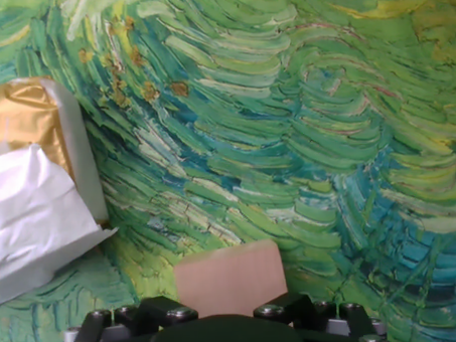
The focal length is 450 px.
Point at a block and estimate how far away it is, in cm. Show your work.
Pixel: (229, 279)
Opposite edges: (178, 293), (283, 272)
Apparent size = sqrt((283 - 178)**2 + (293 - 272)**2) = 107 px
Physical size ~ 5.8 cm
Distance from the camera = focal length * physical size / apparent size = 450 * 5.8 / 107 = 24.4 cm
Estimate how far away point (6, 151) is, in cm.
25.6
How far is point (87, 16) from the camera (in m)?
0.324
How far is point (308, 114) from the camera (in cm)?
31.7
